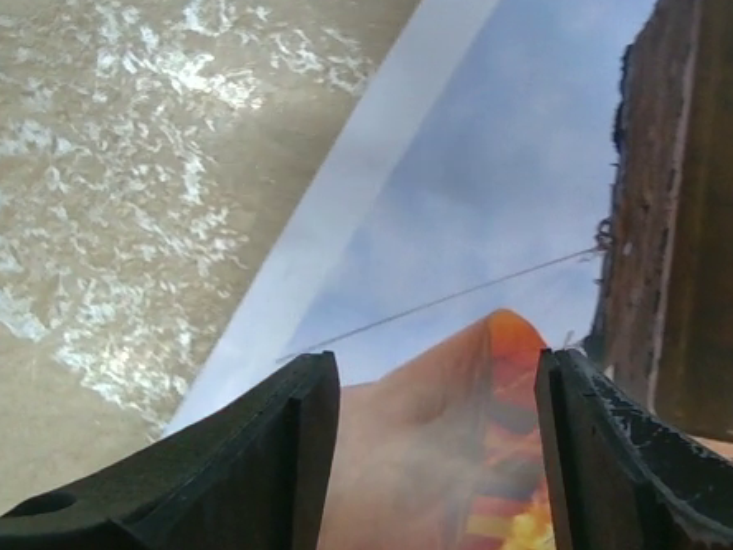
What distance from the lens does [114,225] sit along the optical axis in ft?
0.627

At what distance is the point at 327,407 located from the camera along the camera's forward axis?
0.473 ft

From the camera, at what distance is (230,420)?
0.348ft

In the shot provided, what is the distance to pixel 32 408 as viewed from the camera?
0.205 metres

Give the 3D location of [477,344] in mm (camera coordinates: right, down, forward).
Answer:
(32, 19, 198)

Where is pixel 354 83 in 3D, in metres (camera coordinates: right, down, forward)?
(-0.003, -0.049, 0.181)

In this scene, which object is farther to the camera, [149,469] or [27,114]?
[27,114]

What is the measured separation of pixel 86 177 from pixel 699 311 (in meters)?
0.170

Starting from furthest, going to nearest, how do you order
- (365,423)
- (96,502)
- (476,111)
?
1. (365,423)
2. (476,111)
3. (96,502)

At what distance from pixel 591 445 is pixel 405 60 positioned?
11.1 centimetres

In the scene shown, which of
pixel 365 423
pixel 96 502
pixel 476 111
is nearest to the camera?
pixel 96 502

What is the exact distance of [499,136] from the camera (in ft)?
0.597

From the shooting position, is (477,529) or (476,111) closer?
(476,111)

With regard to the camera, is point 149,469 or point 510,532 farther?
point 510,532

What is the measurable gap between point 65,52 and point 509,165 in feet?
0.367

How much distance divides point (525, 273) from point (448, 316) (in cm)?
2.5

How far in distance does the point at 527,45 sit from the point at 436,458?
0.390 feet

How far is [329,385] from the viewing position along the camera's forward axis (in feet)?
0.469

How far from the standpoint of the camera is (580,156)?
18.4cm

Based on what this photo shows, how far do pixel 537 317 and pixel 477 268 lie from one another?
0.023 m

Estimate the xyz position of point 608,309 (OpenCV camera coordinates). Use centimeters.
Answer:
(6.9, 1.0, 19.5)

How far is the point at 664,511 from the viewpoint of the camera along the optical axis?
67 mm

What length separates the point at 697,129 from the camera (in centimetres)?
18.1
